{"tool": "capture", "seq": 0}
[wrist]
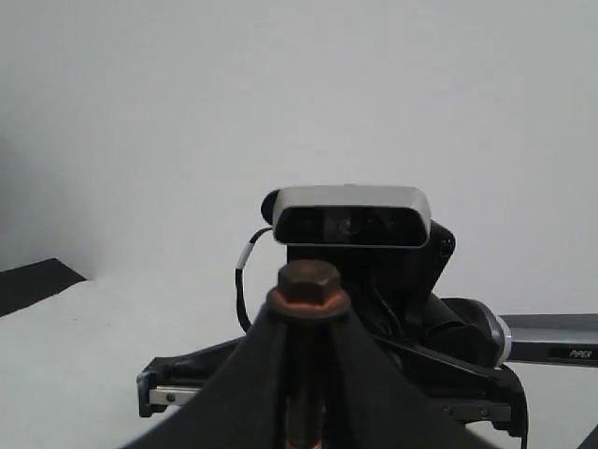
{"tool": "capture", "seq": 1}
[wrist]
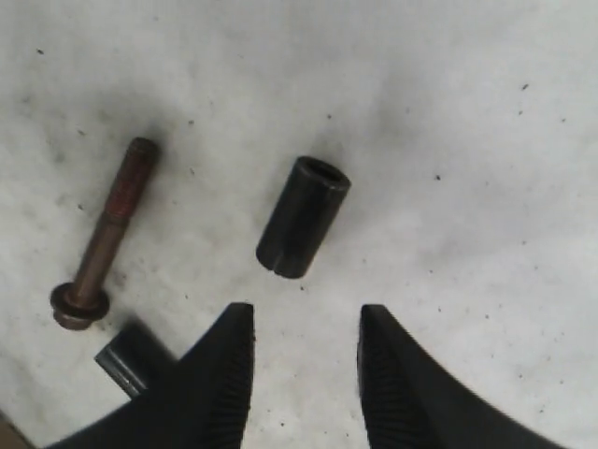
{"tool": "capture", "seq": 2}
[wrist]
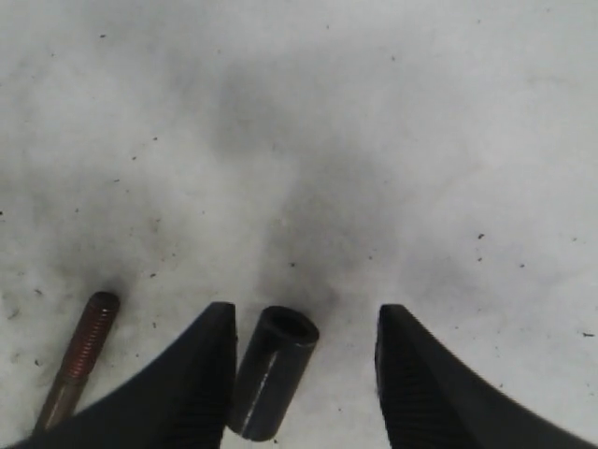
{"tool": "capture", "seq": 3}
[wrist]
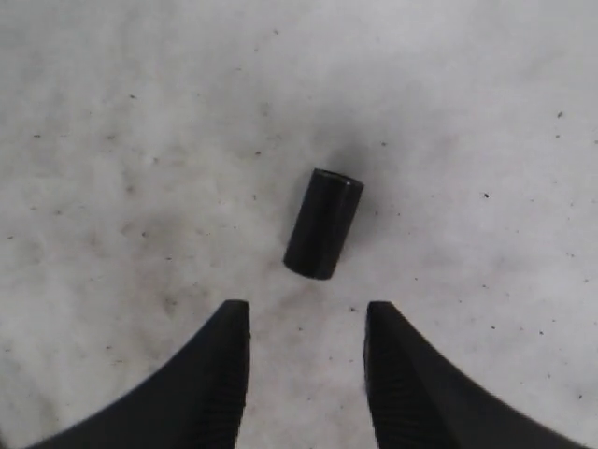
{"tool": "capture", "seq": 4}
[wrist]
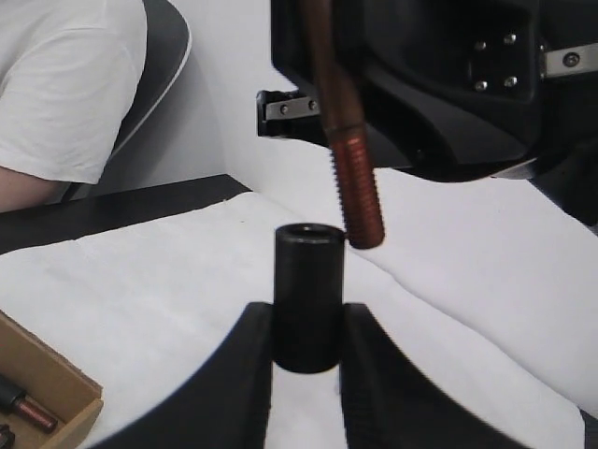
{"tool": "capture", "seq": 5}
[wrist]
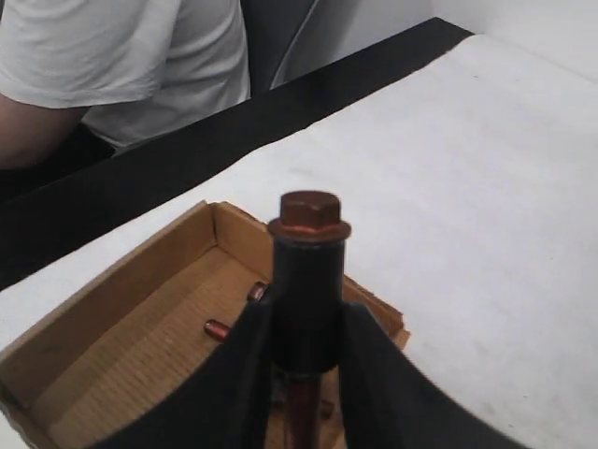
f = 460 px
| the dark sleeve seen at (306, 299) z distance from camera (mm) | 106 |
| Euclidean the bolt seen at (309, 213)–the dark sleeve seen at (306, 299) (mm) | 20 |
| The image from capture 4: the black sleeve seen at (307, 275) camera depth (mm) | 106 |
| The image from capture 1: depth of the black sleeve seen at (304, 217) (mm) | 135 |
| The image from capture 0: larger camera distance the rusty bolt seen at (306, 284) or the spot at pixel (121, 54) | spot at pixel (121, 54) |
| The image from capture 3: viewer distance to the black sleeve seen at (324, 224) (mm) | 143 |
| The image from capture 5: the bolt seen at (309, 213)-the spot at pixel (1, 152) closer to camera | bolt seen at (309, 213) |
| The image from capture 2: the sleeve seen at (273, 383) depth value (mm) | 125 |
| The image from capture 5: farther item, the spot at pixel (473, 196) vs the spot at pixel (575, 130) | spot at pixel (575, 130) |
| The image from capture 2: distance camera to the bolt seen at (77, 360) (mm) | 146 |
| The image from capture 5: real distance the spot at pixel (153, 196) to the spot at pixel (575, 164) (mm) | 400 |
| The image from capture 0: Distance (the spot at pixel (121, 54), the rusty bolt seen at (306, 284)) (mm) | 704 |
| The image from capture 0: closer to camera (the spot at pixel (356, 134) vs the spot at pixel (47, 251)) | spot at pixel (356, 134) |
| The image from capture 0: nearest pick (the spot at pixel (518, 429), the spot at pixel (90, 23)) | spot at pixel (518, 429) |
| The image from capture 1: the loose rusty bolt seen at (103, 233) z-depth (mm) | 160 |
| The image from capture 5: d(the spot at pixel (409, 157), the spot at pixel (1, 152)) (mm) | 380 |
